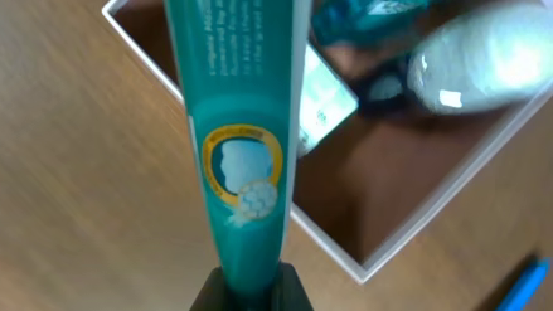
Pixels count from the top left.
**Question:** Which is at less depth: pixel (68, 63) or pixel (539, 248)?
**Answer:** Measured from the camera, the closer of pixel (68, 63) and pixel (539, 248) is pixel (68, 63).

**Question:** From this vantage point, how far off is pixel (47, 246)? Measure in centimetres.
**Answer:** Pixel (47, 246) sits 27.8 centimeters from the camera.

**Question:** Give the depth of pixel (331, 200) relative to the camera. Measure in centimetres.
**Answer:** Along the camera's viewing axis, pixel (331, 200) is 30.9 centimeters out.

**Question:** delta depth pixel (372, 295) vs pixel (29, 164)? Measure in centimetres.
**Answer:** Along the viewing axis, pixel (372, 295) lies beyond pixel (29, 164) by 4.7 centimeters.

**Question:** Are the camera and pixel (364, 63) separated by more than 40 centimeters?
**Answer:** no

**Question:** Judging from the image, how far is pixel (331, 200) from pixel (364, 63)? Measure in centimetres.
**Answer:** Pixel (364, 63) lies at a distance from pixel (331, 200) of about 10.6 centimeters.

